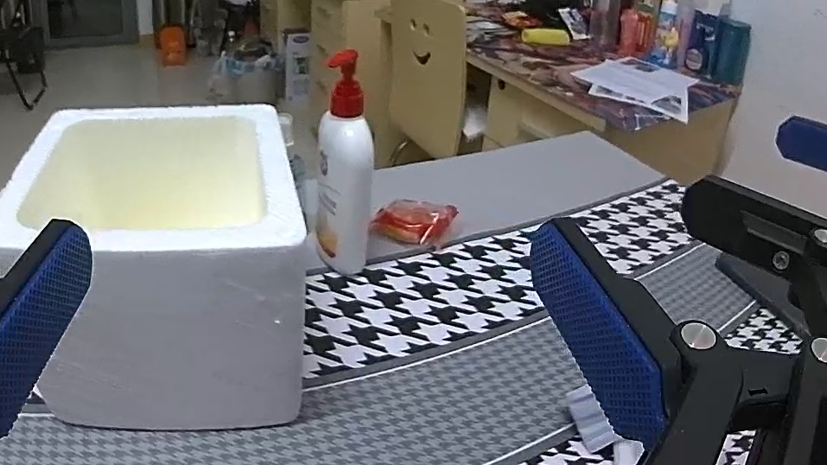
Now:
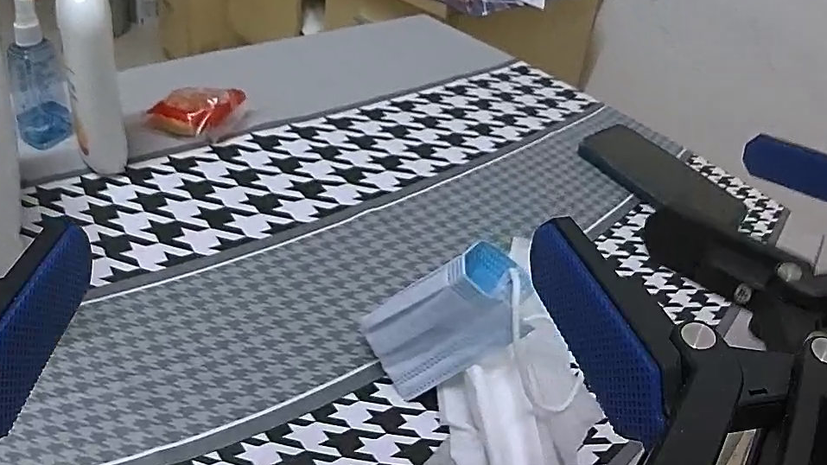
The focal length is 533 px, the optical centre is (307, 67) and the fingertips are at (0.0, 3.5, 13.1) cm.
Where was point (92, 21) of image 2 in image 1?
[361, 152]
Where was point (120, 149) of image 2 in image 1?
[362, 254]
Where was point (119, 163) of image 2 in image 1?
[359, 266]
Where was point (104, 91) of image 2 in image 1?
[362, 209]
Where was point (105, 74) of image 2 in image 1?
[366, 196]
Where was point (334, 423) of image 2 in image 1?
out of view
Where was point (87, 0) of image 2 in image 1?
[356, 135]
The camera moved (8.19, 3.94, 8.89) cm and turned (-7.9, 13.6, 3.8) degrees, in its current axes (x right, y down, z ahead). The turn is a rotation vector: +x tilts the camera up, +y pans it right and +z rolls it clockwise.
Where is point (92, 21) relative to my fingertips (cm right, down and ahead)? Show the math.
In image 1: (361, 152)
Lens distortion: too large to triangulate
Depth by eye ≈ 31.4 cm
Right of the camera ≈ -13.5 cm
Down from the camera ≈ -2.9 cm
Offset = (right, down, depth) - fingertips = (-13.5, -2.9, 31.4) - (0.0, 3.5, 13.1) = (-13.5, -6.4, 18.3) cm
Between the fingers? no
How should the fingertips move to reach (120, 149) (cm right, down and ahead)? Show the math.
In image 1: (362, 254)
Lens distortion: too large to triangulate
Depth by eye ≈ 35.8 cm
Right of the camera ≈ -13.2 cm
Down from the camera ≈ 5.8 cm
Offset = (right, down, depth) - fingertips = (-13.2, 5.8, 35.8) - (0.0, 3.5, 13.1) = (-13.2, 2.3, 22.7) cm
Between the fingers? no
